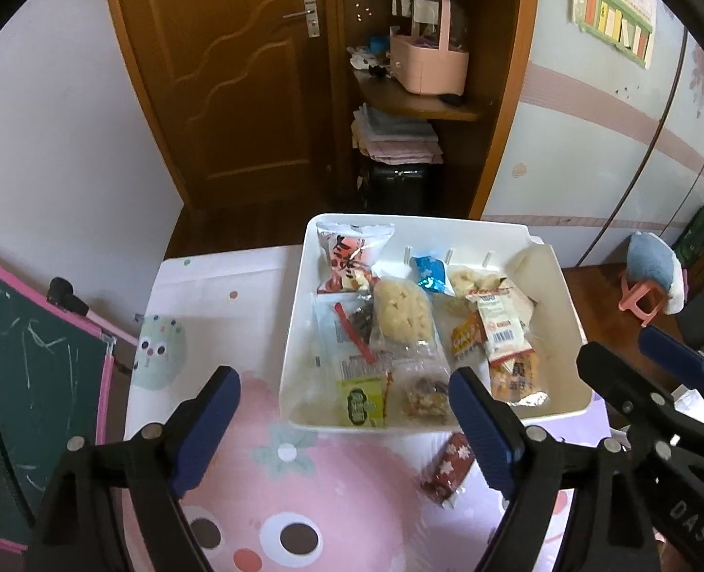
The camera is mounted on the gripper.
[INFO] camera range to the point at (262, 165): 1352mm
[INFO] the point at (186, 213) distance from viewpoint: 1430mm
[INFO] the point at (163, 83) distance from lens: 874mm
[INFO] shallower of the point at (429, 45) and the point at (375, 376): the point at (375, 376)
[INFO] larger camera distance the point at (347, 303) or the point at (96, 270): the point at (96, 270)
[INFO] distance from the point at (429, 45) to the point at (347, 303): 764mm
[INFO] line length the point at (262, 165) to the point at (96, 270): 922mm
